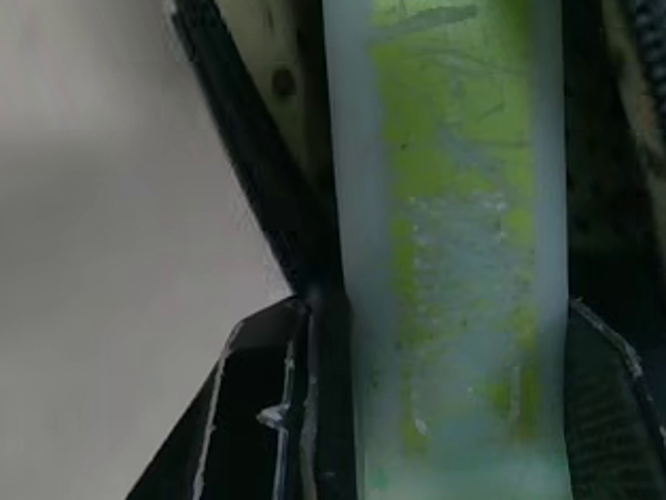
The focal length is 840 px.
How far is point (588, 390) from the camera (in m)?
0.083
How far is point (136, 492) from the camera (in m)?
0.065
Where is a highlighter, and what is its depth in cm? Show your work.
Pixel: (446, 234)
Endpoints: (344, 268), (566, 257)
Span in the image = √((566 − 344)² + (268 − 257)²) = 222 px
Actual span ≈ 2.3 cm
Depth = focal length × actual span / span in the image = 840 × 2.3 / 222 = 8.7 cm
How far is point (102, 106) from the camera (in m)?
0.122
